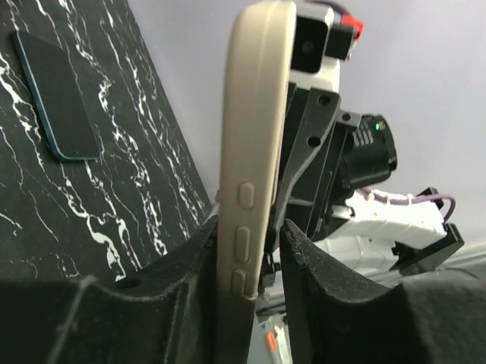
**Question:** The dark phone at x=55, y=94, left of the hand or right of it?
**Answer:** Left

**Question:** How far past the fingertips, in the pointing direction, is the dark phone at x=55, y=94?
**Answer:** 22.7 centimetres

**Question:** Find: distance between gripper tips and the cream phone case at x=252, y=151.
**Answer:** 7.4 centimetres

